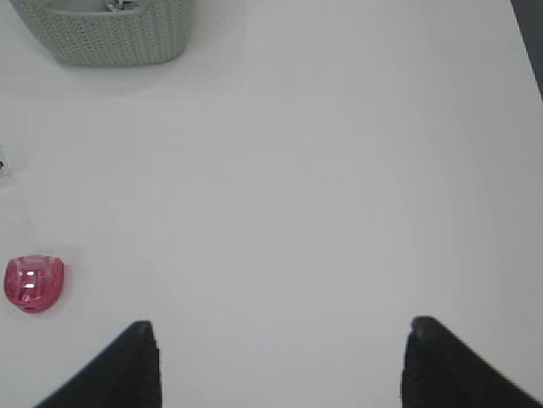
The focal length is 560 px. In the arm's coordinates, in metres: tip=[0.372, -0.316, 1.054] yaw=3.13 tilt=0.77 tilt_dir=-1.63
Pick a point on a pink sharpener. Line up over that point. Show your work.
Pink sharpener: at (34, 276)
Where the gripper would land: (253, 392)
Offset right in the image ~ -0.156 m
Offset up in the image ~ 0.080 m
Image right, in the arm's axes = (cos(yaw), sin(yaw)) = (cos(3.13), sin(3.13)) = (-1.000, 0.012)
Image up, in the arm's axes = (-sin(yaw), cos(yaw)) = (-0.012, -1.000)
Move = offset right * image right + offset up * image up = -0.156 * (-1.000, 0.012) + 0.080 * (-0.012, -1.000) = (0.155, -0.082) m
Goal = tip + move = (0.372, -0.316) + (0.155, -0.082) = (0.527, -0.398) m
Length of the move = sqrt(0.155**2 + (-0.082)**2) = 0.175 m
Lined up to begin with (within 0.02 m)? 0.175 >= 0.02, so no
